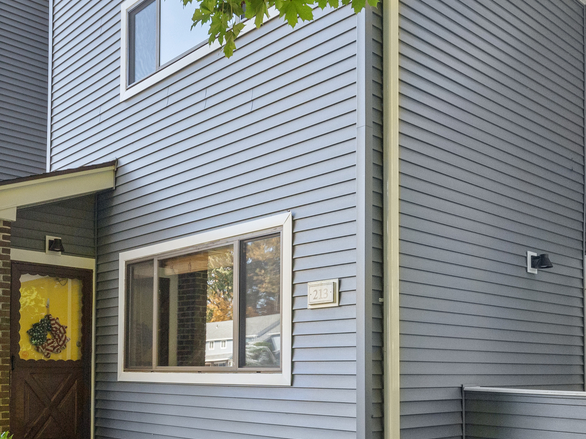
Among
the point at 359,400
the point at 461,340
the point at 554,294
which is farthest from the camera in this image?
the point at 554,294

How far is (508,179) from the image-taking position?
679cm

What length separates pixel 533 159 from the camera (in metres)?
7.24

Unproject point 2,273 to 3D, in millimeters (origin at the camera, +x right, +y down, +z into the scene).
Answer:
(-3054, 575, 6689)

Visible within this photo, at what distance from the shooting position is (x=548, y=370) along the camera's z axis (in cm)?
696

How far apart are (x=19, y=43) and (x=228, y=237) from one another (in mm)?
7711

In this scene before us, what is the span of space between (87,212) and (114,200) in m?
0.40

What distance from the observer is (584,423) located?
5.06 metres

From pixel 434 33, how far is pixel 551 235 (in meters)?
2.66

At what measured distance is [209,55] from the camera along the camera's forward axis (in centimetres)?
678

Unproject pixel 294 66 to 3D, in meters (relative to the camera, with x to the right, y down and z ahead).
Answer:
(-0.01, -1.27, 5.92)

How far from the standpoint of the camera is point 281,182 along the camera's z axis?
19.0 ft

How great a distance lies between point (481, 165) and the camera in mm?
6433

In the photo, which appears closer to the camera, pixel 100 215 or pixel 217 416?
pixel 217 416

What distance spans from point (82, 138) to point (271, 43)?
3590mm

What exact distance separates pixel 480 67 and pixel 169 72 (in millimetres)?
3102

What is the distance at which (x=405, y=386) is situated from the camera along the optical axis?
514 cm

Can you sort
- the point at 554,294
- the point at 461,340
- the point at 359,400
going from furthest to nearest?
the point at 554,294
the point at 461,340
the point at 359,400

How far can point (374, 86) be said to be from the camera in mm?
5402

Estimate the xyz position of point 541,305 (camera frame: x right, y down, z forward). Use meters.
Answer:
(2.55, 0.93, 7.03)

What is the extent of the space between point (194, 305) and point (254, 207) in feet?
4.06

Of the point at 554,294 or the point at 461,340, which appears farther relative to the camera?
the point at 554,294

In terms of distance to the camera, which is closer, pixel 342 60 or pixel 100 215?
pixel 342 60
